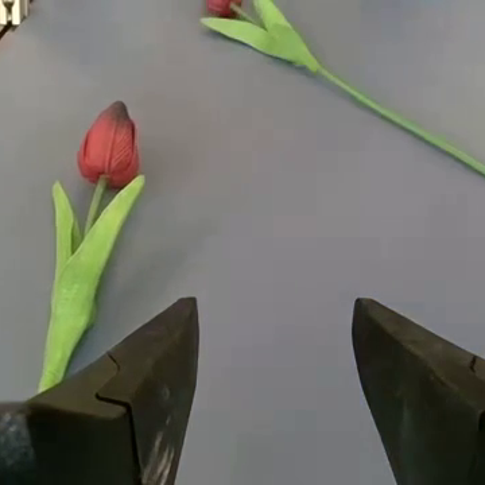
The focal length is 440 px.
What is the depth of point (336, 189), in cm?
25.6
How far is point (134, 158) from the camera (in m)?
0.247
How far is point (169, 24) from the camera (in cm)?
38.6
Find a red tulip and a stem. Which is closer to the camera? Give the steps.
Red tulip: pixel (109, 160), depth ≈ 23.8 cm
Stem: pixel (387, 113), depth ≈ 29.6 cm
Comparison: 23.8 < 29.6
Answer: red tulip
